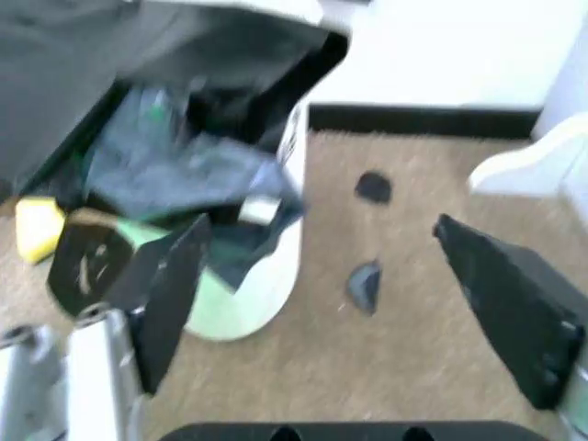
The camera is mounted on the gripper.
The camera's distance to the spot at (378,124) comes out to 602 millimeters.
The distance from the camera to the spot at (338,84) is 564 millimeters.
In this photo, of the spot at (542,97) and the spot at (326,412), the more distant one is the spot at (542,97).
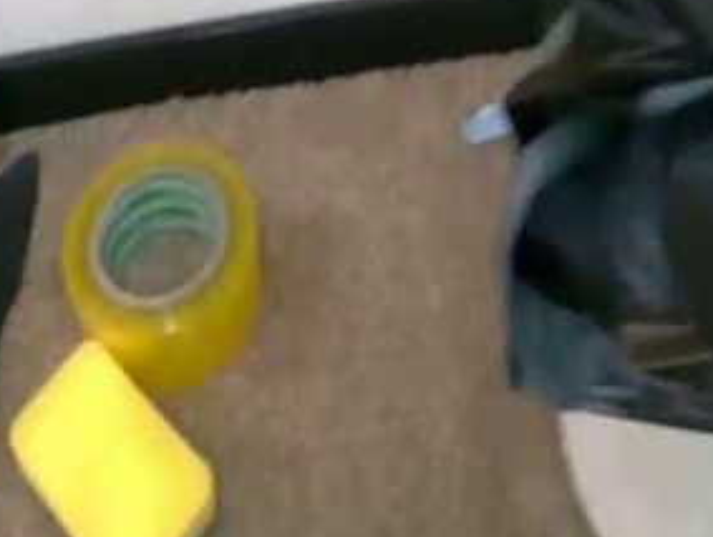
The camera's distance to the spot at (1,281) comes out to 110 millimeters.
The distance from the camera to the spot at (66,137) is 591 millimeters.
In this photo, of the spot at (260,223) and the spot at (326,465), the more distant one is the spot at (260,223).
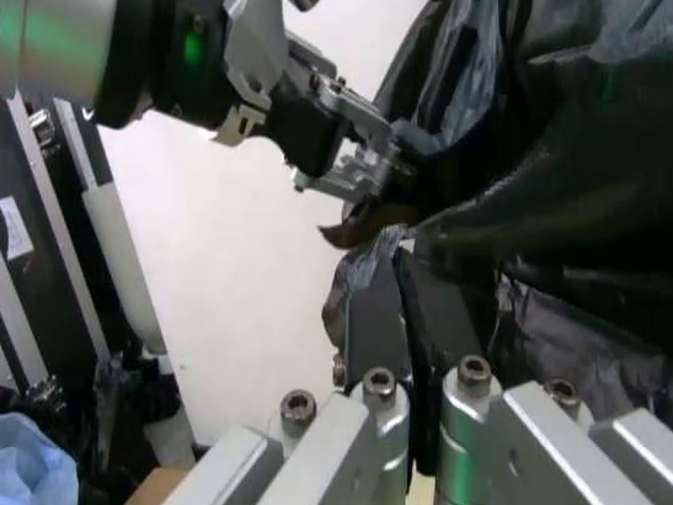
The camera's distance to the spot at (252,51) comes out to 164 millimeters.
The distance from the camera to the spot at (105,434) is 850 millimeters.
In this photo, of the spot at (220,186) and the spot at (62,147), the more distant one is the spot at (62,147).
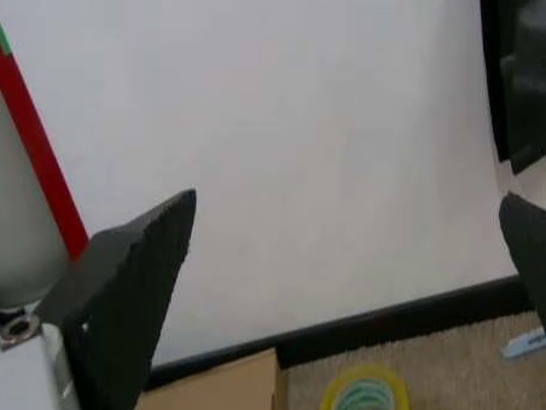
The camera's distance to the spot at (202,122) comes out to 565 millimeters.
The distance from the camera to the spot at (233,344) is 686 millimeters.
